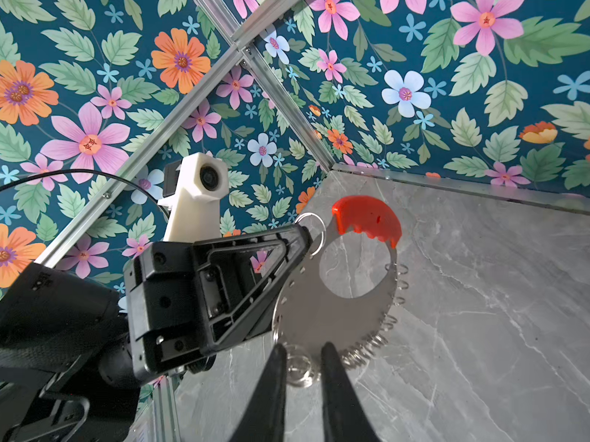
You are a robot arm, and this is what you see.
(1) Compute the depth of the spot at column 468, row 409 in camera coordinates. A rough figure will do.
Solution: Around 29 cm.
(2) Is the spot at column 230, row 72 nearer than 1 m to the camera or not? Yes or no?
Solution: Yes
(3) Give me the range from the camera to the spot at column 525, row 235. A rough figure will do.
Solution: Looks like 35 cm.
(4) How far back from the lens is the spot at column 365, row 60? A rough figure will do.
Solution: It's about 41 cm away.
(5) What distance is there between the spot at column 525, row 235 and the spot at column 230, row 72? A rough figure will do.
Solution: I get 67 cm.
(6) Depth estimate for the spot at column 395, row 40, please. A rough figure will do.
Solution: That's 35 cm.
